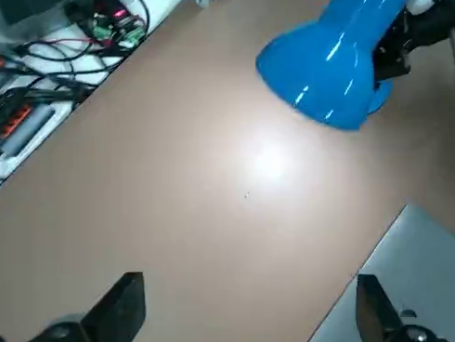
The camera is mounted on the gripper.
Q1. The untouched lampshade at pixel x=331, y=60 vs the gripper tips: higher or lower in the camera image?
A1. Higher.

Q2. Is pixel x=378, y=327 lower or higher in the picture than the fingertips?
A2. Lower.

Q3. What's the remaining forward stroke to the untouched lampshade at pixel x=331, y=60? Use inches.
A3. About 5.7 inches.

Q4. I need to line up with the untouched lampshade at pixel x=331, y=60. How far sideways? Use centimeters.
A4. Right by 5.2 centimeters.

